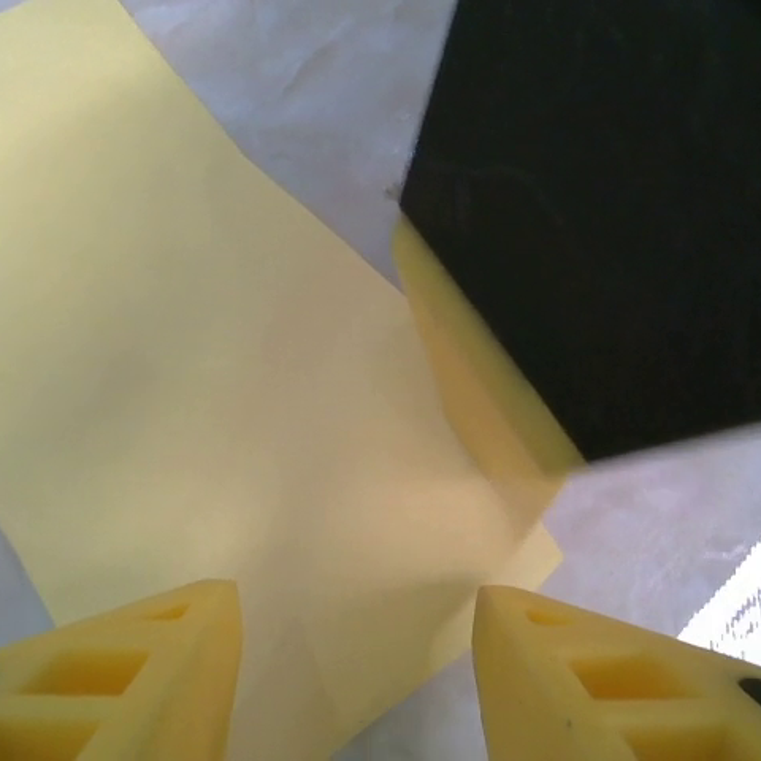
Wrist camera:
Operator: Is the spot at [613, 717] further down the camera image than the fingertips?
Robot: Yes
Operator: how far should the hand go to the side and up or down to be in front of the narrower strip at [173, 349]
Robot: Left: 4.4 cm and up: 1.5 cm
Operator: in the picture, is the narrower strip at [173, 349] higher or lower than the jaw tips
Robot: Higher
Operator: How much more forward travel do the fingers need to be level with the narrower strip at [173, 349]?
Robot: 6.6 cm
